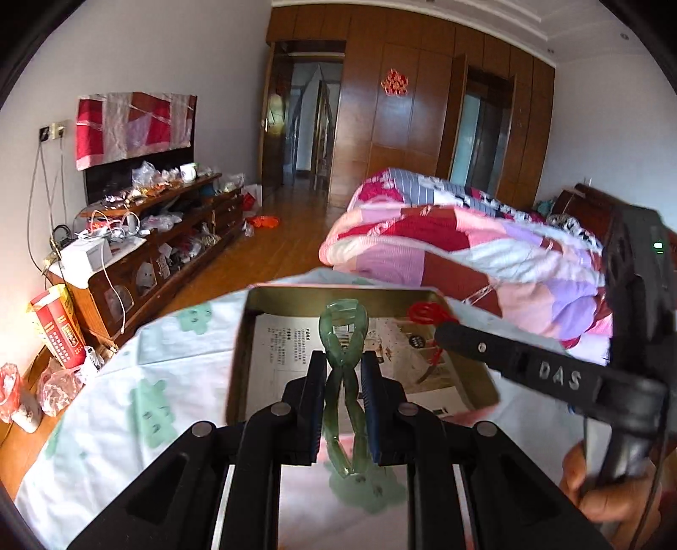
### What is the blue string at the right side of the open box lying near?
The string is red, not blue; it lies near the box's edge.

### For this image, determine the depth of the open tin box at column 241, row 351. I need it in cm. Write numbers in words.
nineteen centimetres

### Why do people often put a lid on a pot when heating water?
A lid traps heat, so the water boils sooner.

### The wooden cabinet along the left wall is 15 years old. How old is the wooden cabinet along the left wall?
15 years

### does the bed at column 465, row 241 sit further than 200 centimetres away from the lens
nope

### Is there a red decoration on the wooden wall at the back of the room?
Yes, a red decoration hangs on the wooden wall.

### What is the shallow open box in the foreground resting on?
It is resting on a pale cloth with green animal-like prints.

